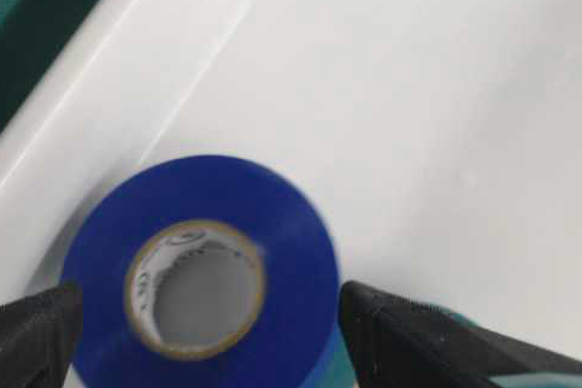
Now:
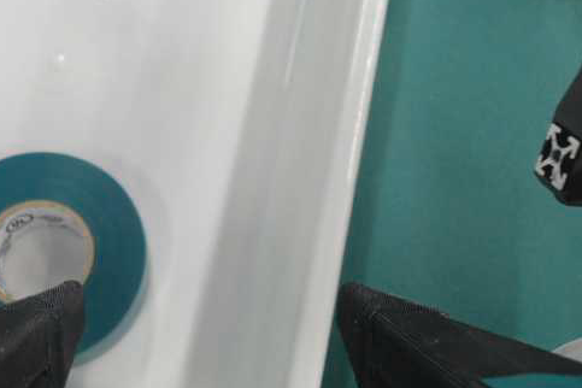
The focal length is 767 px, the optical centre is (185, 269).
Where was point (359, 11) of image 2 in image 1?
out of view
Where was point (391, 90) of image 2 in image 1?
out of view
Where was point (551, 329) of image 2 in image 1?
out of view
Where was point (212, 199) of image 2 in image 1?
out of view
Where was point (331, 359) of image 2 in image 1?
out of view
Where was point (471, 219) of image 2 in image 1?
out of view
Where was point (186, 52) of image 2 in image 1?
out of view
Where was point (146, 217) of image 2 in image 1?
out of view
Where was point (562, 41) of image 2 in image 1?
out of view
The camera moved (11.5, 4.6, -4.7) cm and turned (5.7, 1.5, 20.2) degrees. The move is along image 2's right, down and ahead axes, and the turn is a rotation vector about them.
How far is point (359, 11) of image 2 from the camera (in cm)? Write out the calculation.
Same point in image 1: out of view, so can't triangulate
Estimated depth ≈ 24.2 cm
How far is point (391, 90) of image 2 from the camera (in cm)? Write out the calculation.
Same point in image 1: out of view, so can't triangulate
Estimated depth ≈ 28.1 cm
